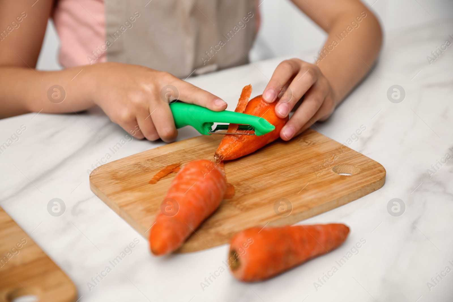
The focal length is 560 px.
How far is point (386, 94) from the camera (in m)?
0.891
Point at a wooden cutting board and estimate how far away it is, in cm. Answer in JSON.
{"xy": [252, 179], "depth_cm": 66.7}
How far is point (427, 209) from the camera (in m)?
0.626
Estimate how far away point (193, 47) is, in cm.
98.2
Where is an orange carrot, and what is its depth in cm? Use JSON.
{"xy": [280, 248], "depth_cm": 53.6}
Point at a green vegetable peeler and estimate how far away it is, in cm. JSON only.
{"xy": [212, 117], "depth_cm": 69.4}
